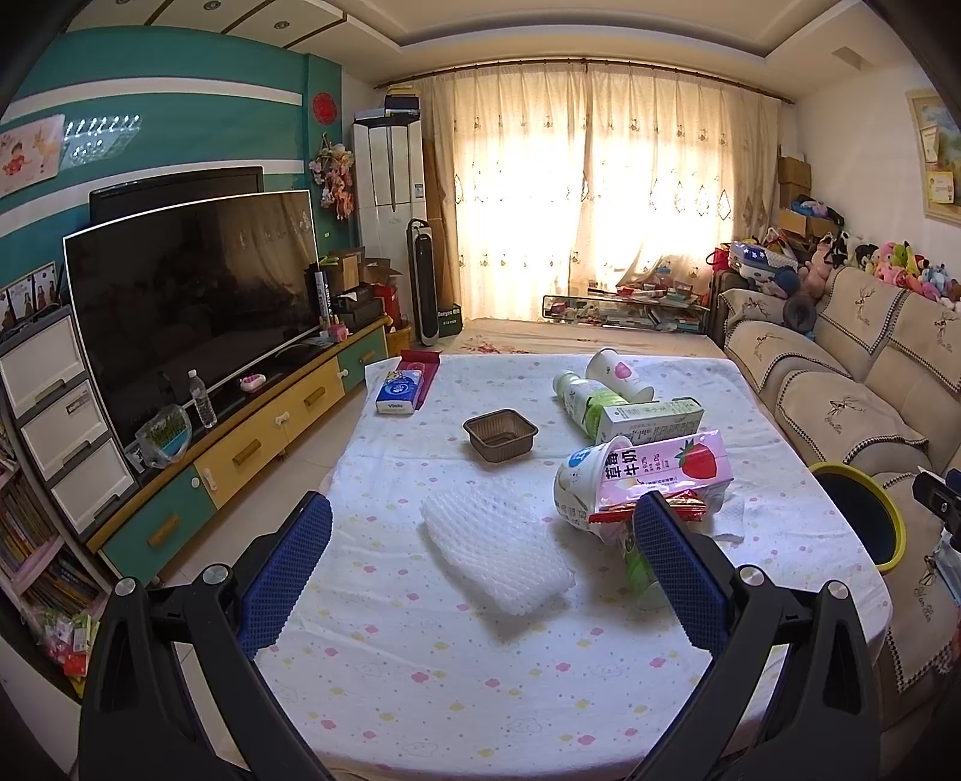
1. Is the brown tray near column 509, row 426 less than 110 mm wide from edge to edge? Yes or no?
Yes
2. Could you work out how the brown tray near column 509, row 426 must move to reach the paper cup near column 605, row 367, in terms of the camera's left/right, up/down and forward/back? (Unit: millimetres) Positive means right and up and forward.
131, 76, 18
